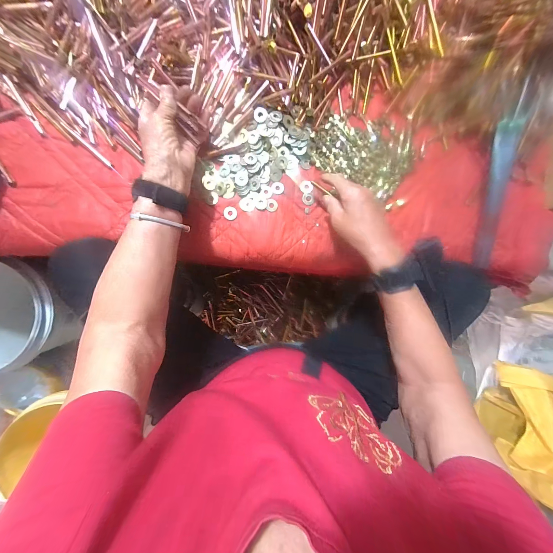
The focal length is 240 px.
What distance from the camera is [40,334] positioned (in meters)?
0.555

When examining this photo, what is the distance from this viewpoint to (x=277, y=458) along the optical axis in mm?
211

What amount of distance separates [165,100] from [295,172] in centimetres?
21.4

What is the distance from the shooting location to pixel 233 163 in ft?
1.325

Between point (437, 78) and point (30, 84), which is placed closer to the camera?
point (30, 84)

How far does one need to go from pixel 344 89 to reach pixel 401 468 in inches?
22.09

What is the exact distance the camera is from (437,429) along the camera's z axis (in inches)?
10.10

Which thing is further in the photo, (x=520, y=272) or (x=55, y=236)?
(x=520, y=272)

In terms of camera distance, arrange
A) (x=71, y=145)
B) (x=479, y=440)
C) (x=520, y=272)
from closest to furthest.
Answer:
1. (x=479, y=440)
2. (x=71, y=145)
3. (x=520, y=272)

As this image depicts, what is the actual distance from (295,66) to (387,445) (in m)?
0.557

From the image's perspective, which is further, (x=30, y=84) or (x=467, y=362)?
(x=467, y=362)

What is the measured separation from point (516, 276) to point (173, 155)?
2.045 feet

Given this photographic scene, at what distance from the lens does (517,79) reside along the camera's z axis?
1.256ft

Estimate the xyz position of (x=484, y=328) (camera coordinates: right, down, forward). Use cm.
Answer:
(80.2, 20.3, 91.4)

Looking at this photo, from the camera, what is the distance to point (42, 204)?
1.232 feet

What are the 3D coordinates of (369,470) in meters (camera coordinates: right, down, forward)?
(0.082, 0.170, 0.207)

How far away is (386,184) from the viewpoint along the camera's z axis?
16.61 inches

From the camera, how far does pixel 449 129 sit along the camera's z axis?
0.432 m

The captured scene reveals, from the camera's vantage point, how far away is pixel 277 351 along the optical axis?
0.422m

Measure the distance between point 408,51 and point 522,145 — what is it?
10.64 inches

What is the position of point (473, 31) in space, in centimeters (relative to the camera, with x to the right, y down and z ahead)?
(31.9, -39.7, 38.4)

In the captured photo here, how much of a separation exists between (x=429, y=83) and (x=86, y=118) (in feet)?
1.916

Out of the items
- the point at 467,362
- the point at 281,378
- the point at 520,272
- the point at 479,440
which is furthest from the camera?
the point at 467,362
